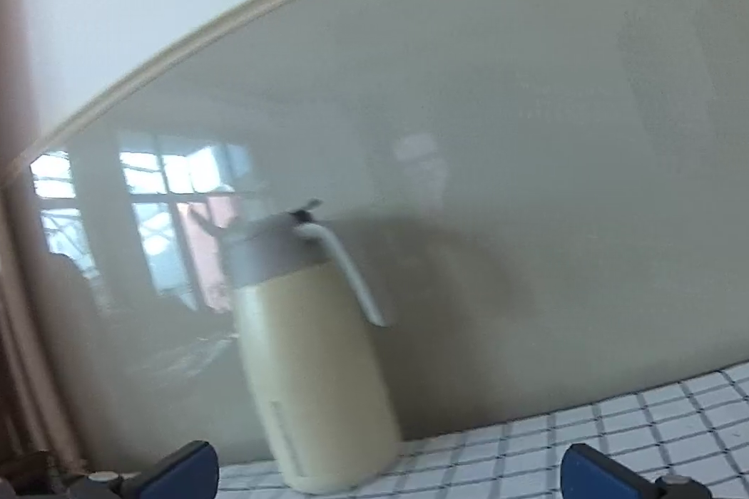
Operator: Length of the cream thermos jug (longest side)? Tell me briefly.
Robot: 26.6 cm end to end.
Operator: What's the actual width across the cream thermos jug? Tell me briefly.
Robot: The cream thermos jug: about 12.6 cm.
